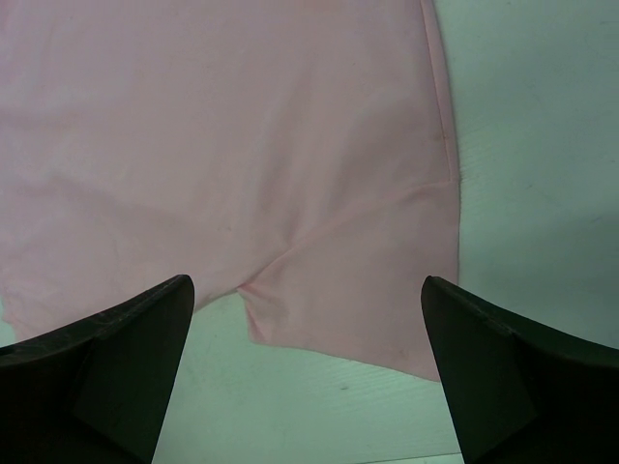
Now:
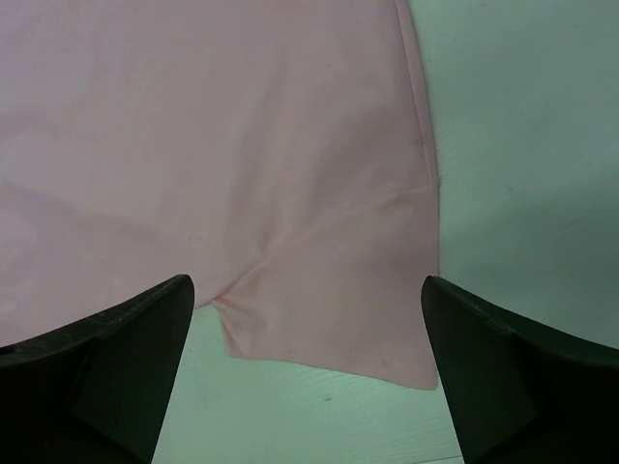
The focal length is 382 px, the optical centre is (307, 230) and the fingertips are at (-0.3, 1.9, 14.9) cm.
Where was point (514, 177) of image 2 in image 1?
[535, 173]
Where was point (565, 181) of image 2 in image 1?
[588, 178]
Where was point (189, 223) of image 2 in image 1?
[218, 214]
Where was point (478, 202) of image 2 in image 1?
[498, 197]
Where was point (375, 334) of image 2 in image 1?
[393, 325]
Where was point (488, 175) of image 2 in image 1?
[510, 171]
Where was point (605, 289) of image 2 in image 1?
out of view
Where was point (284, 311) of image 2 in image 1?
[306, 301]
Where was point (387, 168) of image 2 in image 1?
[409, 162]
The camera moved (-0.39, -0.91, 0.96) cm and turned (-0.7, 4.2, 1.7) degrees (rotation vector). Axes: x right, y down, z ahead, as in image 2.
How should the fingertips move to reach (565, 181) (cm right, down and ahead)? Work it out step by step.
In image 1: (588, 178)
Lens distortion: small
With the camera's turn undone = (588, 178) rotated by (0.7, -4.2, -1.7) degrees = (546, 168)
Parallax in x = 546 - 565 = -19 px
Pixels from centre = 546 - 307 = 239 px
Depth = (focal length * move right - pixels from centre * move ahead) / parallax = (382 * (-0.39) - 239 * 0.96) / (-19) = (-148.98 - 229.44) / (-19) = -378.42 / (-19) = 19.9 cm
Right of the camera ~ 13.6 cm
Down from the camera ~ -2.6 cm
From the fingertips = (right, down, depth) - fingertips = (13.6, -2.6, 19.9) - (-0.3, 1.9, 14.9) = (13.9, -4.5, 5.0) cm
Between the fingers? no
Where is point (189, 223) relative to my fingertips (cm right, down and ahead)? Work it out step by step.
In image 1: (218, 214)
Lens distortion: small
With the camera's turn undone = (218, 214) rotated by (0.7, -4.2, -1.7) degrees = (187, 212)
Parallax in y = 212 - 223 = -11 px
Pixels from centre = 212 - 230 = -18 px
Depth = (focal length * move down - pixels from centre * move ahead) / parallax = (382 * (-0.91) - (-18) * 0.96) / (-11) = (-347.62 - (-17.28)) / (-11) = -330.34 / (-11) = 30.0 cm
Right of the camera = (x - centre x) * depth / focal length = (189 - 307) * 30.0 / 382 = -9.3 cm
Down from the camera = (y - centre y) * depth / focal length = (223 - 230) * 30.0 / 382 = -0.5 cm
From the fingertips = (right, down, depth) - fingertips = (-9.3, -0.5, 30.0) - (-0.3, 1.9, 14.9) = (-9.0, -2.4, 15.1) cm
Between the fingers? no
